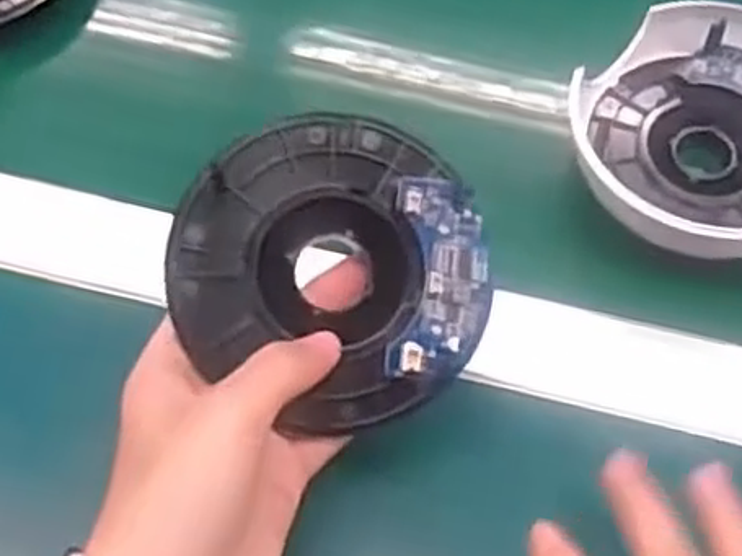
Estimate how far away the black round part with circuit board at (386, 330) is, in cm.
34.5
